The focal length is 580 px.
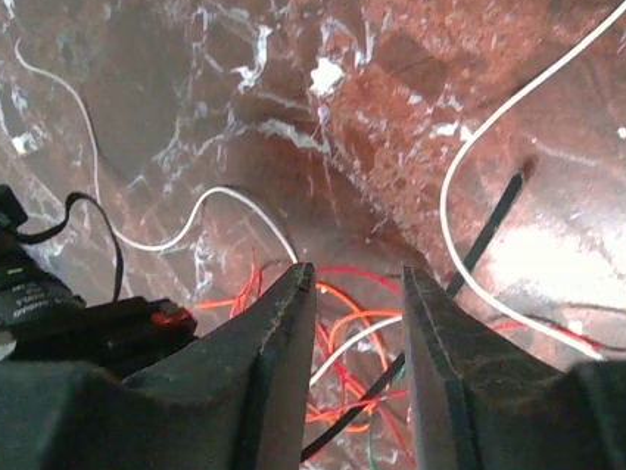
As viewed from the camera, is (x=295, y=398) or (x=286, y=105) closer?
(x=295, y=398)

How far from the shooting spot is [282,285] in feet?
0.420

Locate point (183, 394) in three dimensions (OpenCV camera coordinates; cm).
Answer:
(-1.5, 1.8, 6.8)

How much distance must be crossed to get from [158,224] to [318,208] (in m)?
0.168

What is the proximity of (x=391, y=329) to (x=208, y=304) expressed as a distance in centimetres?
34.0

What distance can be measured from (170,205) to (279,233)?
106 mm

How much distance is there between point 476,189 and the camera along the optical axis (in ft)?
0.736

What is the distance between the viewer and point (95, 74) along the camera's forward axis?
1.261 ft

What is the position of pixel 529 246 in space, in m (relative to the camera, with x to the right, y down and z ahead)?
(0.084, 0.005, 0.220)

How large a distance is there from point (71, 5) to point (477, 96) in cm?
27.9

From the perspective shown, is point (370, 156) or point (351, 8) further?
point (370, 156)

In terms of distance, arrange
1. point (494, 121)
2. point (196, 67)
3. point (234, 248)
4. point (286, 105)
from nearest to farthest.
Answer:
1. point (494, 121)
2. point (286, 105)
3. point (196, 67)
4. point (234, 248)

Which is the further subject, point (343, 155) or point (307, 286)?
point (343, 155)

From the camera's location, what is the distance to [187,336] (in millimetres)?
268

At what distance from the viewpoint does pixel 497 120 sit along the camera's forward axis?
204mm

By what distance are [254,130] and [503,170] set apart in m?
0.138

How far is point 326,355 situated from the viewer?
0.350 m

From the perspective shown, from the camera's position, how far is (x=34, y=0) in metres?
0.393

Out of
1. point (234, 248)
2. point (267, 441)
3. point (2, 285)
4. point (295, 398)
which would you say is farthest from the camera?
point (234, 248)

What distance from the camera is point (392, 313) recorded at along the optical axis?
0.105 meters

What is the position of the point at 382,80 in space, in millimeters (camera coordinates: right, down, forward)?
(28, -63, 231)

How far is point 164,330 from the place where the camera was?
254 mm

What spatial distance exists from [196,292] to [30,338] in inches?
8.57
